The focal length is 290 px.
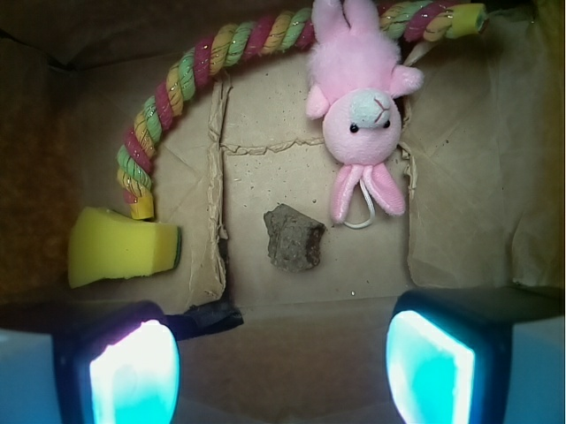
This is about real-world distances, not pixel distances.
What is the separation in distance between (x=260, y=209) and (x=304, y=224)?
3.0 cm

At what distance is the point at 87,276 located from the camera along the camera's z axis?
0.489 feet

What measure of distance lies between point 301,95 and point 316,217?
7.2 centimetres

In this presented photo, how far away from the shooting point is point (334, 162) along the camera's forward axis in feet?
0.545

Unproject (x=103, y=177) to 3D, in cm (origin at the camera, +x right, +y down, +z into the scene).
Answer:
(-10.0, -2.3, 17.2)

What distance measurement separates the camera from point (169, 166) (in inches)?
6.85

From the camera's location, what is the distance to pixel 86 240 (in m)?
0.146

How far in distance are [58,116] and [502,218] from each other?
26.0 centimetres

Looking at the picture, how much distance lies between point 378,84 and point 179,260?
0.141 metres

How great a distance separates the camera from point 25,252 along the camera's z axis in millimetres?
142

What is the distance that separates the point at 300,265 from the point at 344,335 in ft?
0.156

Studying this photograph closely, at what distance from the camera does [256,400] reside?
16.4cm

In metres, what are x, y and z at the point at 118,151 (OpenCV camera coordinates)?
(-0.084, -0.036, 0.161)

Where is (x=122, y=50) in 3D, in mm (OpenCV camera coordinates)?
(-87, -98, 166)

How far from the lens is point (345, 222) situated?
162mm

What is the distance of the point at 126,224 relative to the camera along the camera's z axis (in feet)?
0.474

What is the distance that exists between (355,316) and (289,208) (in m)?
0.070

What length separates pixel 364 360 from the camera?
6.24 inches
